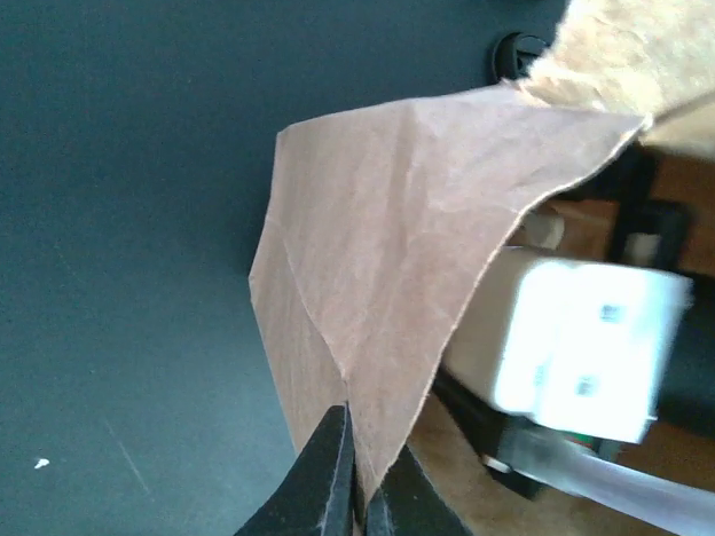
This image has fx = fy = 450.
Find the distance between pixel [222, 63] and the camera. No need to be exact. 0.37 metres
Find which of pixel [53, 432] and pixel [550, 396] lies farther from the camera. pixel [53, 432]
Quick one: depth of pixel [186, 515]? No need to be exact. 0.32 metres
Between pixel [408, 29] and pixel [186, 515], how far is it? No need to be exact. 0.46 metres
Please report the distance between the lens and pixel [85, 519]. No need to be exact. 0.30 metres
